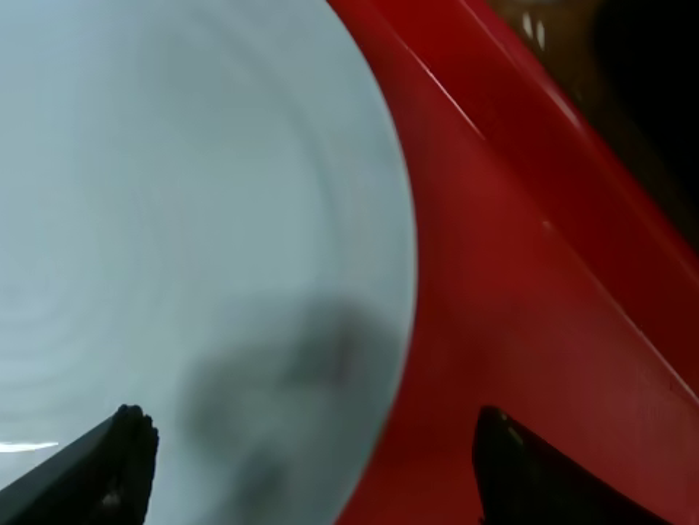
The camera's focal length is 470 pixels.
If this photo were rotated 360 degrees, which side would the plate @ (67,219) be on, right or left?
left
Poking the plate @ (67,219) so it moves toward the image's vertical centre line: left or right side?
left
